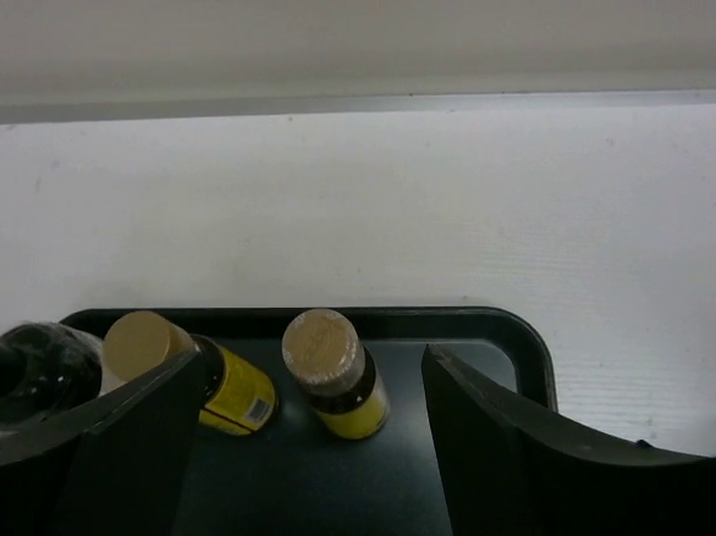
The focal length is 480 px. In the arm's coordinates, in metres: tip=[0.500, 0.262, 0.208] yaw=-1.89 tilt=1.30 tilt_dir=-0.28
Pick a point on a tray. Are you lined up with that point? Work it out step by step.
Tray: pixel (292, 503)
Spot straight below the gripper: (326, 382)
Error right in the image: about -0.045 m
Error up in the image: about -0.037 m
Image right, in the arm's axes = (cos(yaw), sin(yaw)) = (cos(-1.89), sin(-1.89)) = (-0.314, -0.949)
Image up, in the arm's axes = (-sin(yaw), cos(yaw)) = (0.949, -0.314)
Move = error right * image right + error up * image up = -0.045 * (-0.314, -0.949) + (-0.037) * (0.949, -0.314) = (-0.021, 0.054) m
Target = tip + move = (0.500, 0.262) + (-0.021, 0.054) = (0.479, 0.316) m
Distance to move = sqrt((-0.021)^2 + 0.054^2) = 0.058 m
Lined up (within 0.02 m)? 0.058 >= 0.02, so no
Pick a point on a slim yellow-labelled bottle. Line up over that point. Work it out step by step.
Slim yellow-labelled bottle: pixel (143, 338)
Spot straight below the gripper: (326, 382)
Error right in the image: about -0.069 m
Error up in the image: about 0.018 m
Image right, in the arm's axes = (cos(yaw), sin(yaw)) = (cos(-1.89), sin(-1.89)) = (-0.314, -0.949)
Image up, in the arm's axes = (-sin(yaw), cos(yaw)) = (0.949, -0.314)
Move = error right * image right + error up * image up = -0.069 * (-0.314, -0.949) + 0.018 * (0.949, -0.314) = (0.039, 0.060) m
Target = tip + move = (0.500, 0.262) + (0.039, 0.060) = (0.539, 0.322) m
Distance to move = sqrt(0.039^2 + 0.060^2) = 0.072 m
Lined up before moving (within 0.02 m)? 0.072 >= 0.02, so no
